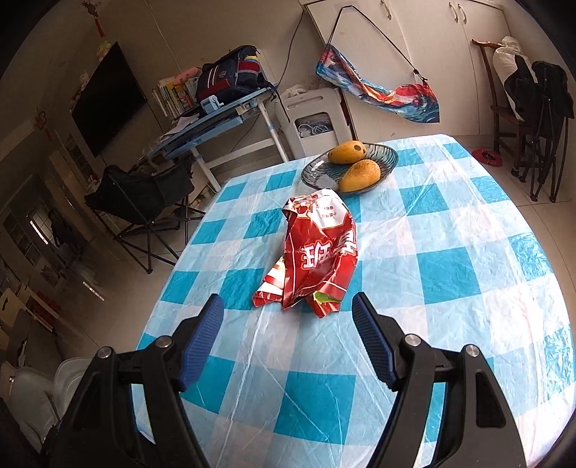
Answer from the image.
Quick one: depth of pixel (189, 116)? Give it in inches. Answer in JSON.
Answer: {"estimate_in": 45.8}
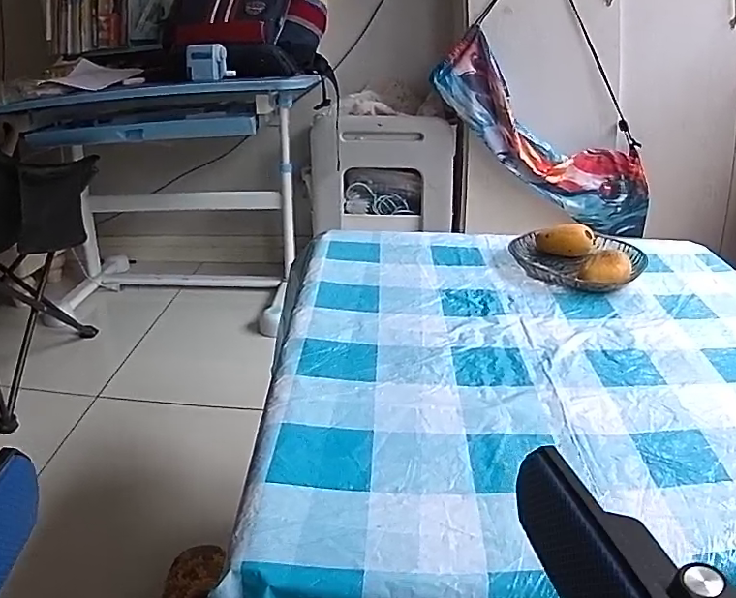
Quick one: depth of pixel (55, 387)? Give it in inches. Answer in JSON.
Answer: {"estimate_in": 44.7}
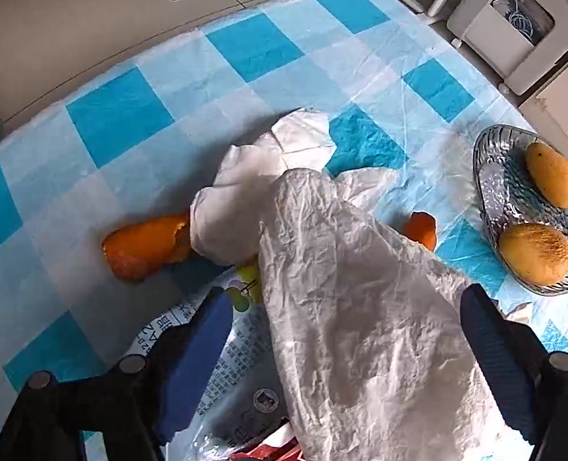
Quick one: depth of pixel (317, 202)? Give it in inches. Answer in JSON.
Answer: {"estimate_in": 6.0}
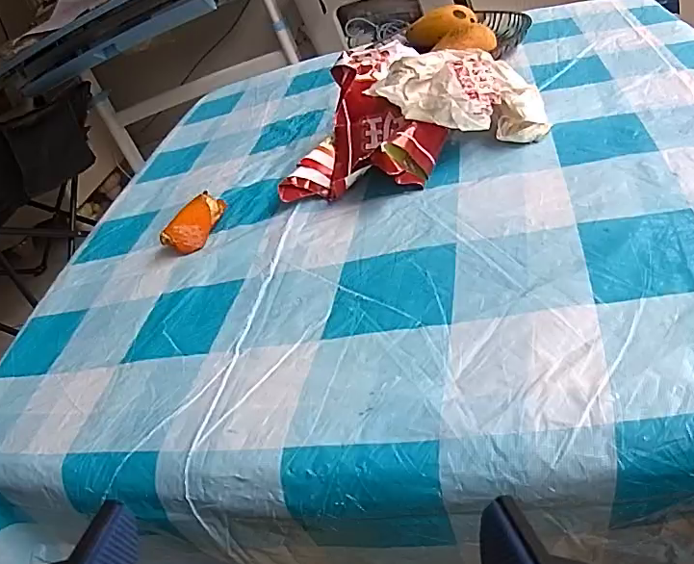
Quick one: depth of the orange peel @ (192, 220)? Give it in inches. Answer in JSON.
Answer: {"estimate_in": 13.9}
